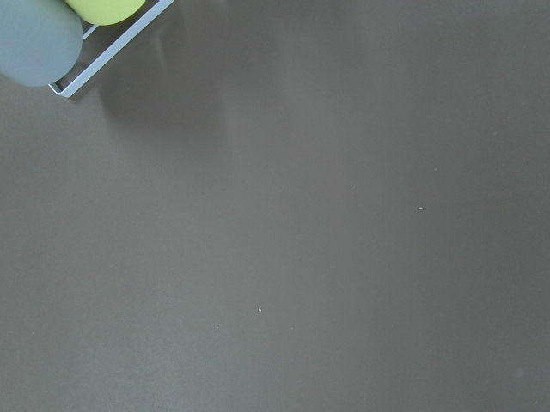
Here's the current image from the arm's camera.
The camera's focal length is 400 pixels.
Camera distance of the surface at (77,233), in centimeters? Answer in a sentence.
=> The surface at (77,233) has a depth from the camera of 39.8 cm.
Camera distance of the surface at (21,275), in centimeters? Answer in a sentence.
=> The surface at (21,275) has a depth from the camera of 40.5 cm.
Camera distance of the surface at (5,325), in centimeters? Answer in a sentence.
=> The surface at (5,325) has a depth from the camera of 41.0 cm.
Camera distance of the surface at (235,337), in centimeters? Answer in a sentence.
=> The surface at (235,337) has a depth from the camera of 39.6 cm.
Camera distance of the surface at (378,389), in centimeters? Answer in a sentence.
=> The surface at (378,389) has a depth from the camera of 39.1 cm.
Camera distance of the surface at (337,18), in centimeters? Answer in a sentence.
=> The surface at (337,18) has a depth from the camera of 36.9 cm.
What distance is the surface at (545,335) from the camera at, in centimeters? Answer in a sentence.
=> Along the camera's viewing axis, the surface at (545,335) is 37.7 cm out.
